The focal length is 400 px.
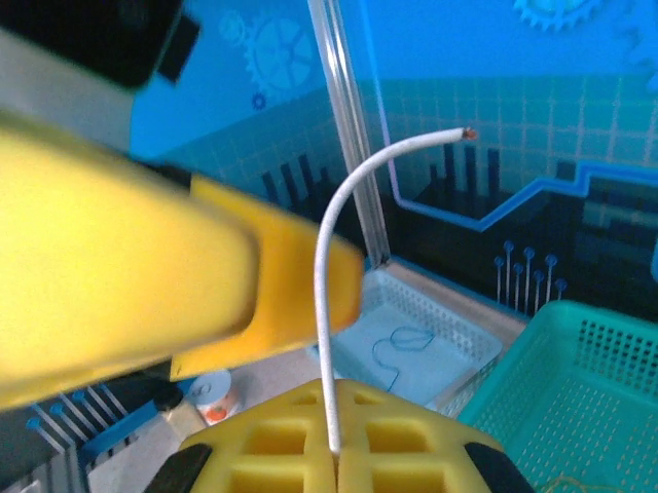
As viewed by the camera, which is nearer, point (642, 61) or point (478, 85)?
point (642, 61)

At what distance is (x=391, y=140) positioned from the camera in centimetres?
79.2

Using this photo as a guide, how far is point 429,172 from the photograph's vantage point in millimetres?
750

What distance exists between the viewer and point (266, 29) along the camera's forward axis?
27.01 inches

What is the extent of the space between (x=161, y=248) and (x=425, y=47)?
0.679 m

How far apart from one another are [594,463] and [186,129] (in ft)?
2.438

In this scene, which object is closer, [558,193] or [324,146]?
[558,193]

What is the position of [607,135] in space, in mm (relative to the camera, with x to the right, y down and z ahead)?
(333, -140, 480)

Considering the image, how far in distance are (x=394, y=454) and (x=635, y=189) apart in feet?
1.854

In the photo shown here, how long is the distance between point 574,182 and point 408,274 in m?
0.407

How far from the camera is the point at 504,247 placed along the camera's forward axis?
2.262ft

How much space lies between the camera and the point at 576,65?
1.544 feet

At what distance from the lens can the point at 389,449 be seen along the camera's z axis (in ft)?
0.239

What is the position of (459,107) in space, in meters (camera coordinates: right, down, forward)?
(0.202, -0.225, 0.629)

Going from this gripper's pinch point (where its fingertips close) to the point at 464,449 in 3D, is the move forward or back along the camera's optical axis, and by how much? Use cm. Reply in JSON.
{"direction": "back", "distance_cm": 3.2}

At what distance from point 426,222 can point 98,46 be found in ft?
2.499

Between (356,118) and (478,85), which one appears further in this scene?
(356,118)

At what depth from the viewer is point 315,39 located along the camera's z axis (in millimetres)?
743

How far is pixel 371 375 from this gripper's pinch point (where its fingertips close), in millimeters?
611

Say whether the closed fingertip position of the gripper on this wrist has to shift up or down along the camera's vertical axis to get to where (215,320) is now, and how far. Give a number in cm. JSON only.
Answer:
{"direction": "up", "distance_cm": 2.6}

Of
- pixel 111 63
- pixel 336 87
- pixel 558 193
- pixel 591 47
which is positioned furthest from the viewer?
pixel 336 87

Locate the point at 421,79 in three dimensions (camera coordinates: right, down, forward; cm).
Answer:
(14.9, -28.2, 66.0)

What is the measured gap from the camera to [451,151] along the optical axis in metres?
0.682

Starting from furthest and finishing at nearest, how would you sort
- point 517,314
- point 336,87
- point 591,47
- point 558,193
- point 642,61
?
point 336,87 > point 517,314 > point 558,193 > point 591,47 > point 642,61

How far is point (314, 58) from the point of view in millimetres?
753

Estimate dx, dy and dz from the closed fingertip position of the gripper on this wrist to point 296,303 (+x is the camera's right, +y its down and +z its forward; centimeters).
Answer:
(-0.9, -2.3, -0.1)

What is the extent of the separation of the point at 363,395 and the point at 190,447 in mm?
34
